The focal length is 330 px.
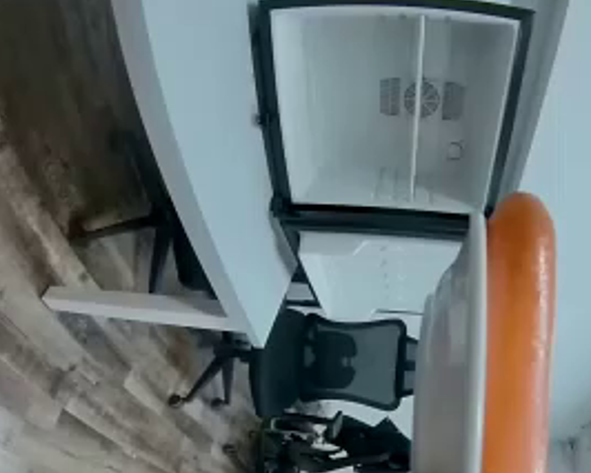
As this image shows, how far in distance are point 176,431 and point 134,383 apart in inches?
15.64

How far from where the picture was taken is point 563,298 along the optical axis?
1371 millimetres

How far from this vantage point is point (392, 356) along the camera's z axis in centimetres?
170.8

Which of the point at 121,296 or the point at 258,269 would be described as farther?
the point at 121,296

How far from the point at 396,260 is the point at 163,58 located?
0.58m

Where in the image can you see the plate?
[447,376]

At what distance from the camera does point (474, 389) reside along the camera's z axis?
0.227 feet

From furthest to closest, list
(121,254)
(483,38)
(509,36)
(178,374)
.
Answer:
(178,374)
(121,254)
(483,38)
(509,36)

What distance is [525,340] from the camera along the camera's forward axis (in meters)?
0.09

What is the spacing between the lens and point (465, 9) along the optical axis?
1.562 ft

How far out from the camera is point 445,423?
7.7 cm

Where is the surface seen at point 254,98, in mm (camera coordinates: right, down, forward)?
(-89, -269, 689)

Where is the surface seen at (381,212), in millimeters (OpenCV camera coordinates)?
(181, -57, 723)

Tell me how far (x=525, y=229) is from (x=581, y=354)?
7.722 ft

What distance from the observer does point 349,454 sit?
1.73 m

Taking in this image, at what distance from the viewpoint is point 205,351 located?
181.7cm

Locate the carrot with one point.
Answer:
(518,340)

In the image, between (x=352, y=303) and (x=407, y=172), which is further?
(x=352, y=303)

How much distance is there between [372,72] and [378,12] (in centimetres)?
23.8
